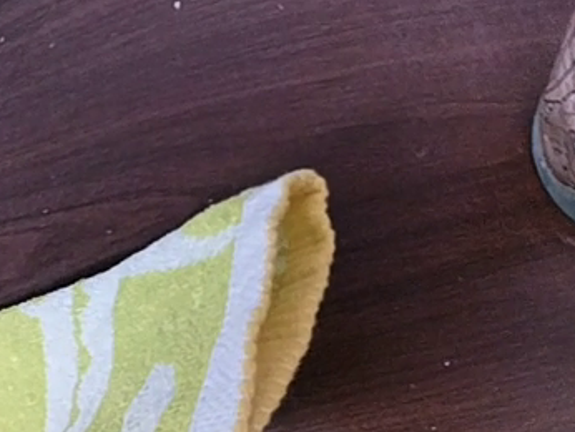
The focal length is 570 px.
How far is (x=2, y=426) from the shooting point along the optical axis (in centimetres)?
21.0

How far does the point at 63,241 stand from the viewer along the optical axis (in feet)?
0.786

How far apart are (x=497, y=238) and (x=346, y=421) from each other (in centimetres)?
9.2

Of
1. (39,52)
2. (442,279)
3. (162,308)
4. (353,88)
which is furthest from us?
(39,52)

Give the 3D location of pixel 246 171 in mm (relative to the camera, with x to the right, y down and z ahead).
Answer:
(-17, -19, 237)

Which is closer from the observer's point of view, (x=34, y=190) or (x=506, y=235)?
(x=506, y=235)

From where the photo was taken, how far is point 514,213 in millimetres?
216

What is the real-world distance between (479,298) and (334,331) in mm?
58

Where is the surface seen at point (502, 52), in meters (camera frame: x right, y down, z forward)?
(0.098, -0.073, 0.236)

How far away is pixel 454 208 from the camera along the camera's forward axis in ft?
0.723

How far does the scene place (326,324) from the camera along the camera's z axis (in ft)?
0.705

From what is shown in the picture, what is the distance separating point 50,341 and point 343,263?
0.123 meters

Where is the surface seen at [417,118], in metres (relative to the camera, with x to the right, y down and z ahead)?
(0.056, -0.041, 0.233)

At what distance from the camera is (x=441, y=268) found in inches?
8.45

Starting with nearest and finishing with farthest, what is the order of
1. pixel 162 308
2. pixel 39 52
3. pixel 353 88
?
1. pixel 162 308
2. pixel 353 88
3. pixel 39 52

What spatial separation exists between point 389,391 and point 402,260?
0.166 ft

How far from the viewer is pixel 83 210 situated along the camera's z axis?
0.796ft

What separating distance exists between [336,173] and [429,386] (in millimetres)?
92

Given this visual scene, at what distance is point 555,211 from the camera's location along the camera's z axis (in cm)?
21.4

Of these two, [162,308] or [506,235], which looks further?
[506,235]

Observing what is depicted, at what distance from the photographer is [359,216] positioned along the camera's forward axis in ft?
0.737

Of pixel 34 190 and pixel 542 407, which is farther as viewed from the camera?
pixel 34 190

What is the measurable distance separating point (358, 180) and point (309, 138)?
27 millimetres
